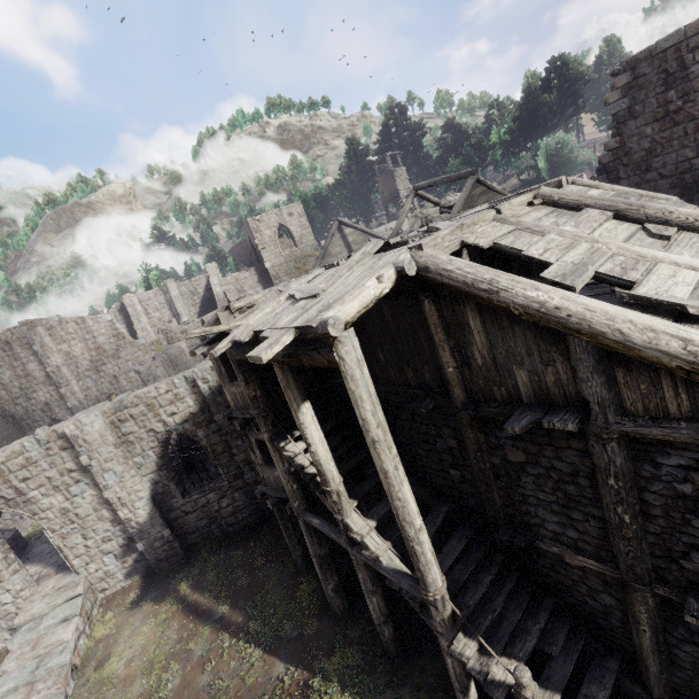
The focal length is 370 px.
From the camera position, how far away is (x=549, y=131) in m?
52.0

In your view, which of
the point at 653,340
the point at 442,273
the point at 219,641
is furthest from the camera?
the point at 219,641

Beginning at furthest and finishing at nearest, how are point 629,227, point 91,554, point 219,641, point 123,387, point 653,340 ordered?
1. point 123,387
2. point 91,554
3. point 219,641
4. point 629,227
5. point 653,340

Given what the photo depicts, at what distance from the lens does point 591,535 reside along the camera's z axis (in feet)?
20.7

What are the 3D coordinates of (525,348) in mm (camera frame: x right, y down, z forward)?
(2804, -19, 5881)

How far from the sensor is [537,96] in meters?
52.5

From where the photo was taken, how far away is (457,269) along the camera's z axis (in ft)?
19.9

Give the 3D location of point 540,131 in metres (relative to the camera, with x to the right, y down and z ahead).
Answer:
(27.50, -31.49, 53.51)

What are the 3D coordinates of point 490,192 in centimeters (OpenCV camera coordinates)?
(849, -946, 2224)

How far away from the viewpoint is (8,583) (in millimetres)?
14235

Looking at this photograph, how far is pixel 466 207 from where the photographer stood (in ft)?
69.0

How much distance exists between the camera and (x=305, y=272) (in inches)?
1558

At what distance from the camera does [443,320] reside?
6.77m

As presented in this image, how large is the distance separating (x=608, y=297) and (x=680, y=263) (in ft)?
11.7

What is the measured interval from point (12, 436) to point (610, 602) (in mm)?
38756

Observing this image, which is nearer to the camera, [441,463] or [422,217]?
[441,463]

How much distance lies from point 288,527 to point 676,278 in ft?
40.4

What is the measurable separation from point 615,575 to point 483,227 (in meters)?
6.64

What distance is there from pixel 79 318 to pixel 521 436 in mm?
35498

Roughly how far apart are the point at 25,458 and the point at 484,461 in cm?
1632

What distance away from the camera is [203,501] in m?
15.8

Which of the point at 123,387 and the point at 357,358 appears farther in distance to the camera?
the point at 123,387

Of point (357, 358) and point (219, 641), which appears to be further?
point (219, 641)
